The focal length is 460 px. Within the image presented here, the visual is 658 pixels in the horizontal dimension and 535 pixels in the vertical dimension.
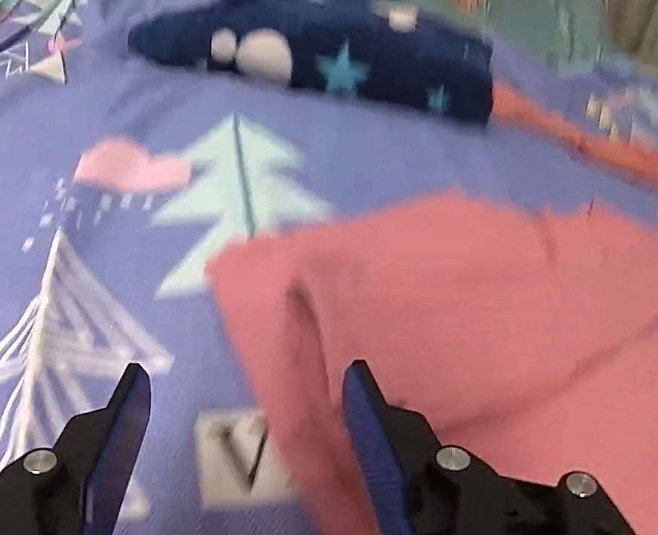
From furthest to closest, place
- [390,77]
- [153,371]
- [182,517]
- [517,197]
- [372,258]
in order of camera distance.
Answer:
[390,77] > [517,197] > [372,258] > [153,371] > [182,517]

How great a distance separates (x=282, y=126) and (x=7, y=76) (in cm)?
28.1

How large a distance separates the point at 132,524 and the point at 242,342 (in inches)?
3.39

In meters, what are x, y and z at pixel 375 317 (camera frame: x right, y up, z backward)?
(0.021, -0.022, -0.204)

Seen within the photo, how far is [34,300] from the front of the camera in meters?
0.184

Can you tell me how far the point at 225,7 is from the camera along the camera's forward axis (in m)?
0.412

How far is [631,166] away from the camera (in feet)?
1.527

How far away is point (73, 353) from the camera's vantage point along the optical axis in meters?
0.162

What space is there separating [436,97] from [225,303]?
0.303 m

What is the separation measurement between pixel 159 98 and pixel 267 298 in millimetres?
217

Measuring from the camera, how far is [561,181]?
0.374 metres

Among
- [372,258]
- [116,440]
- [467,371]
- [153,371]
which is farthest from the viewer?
[372,258]

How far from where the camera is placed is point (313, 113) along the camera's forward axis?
343 millimetres

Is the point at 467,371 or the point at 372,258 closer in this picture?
the point at 467,371

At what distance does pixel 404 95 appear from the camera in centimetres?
40.2

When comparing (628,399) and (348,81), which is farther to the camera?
(348,81)

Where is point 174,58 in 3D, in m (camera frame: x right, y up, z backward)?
(-0.155, 0.219, -0.419)

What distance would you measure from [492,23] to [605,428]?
44.25 inches

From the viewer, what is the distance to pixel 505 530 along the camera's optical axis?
6.3 centimetres

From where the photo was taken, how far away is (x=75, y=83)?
34.2 cm

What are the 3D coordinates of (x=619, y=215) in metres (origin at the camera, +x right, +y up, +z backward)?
(0.273, 0.044, -0.358)

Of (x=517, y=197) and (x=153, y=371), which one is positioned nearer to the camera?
(x=153, y=371)

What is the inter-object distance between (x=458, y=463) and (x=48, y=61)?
469mm
